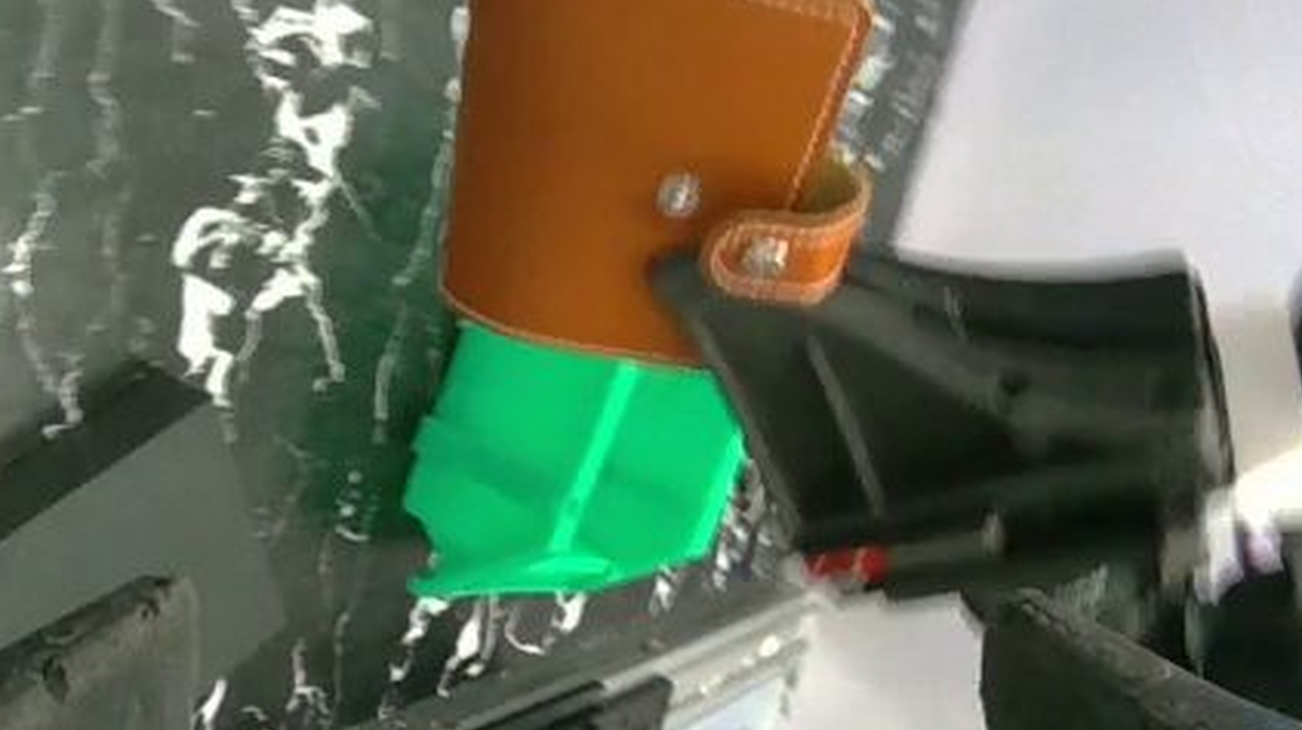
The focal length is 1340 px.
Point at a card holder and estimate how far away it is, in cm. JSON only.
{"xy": [669, 20], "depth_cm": 24.9}
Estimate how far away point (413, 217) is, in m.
0.468
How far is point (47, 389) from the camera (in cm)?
37.1
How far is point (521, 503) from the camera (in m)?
0.482
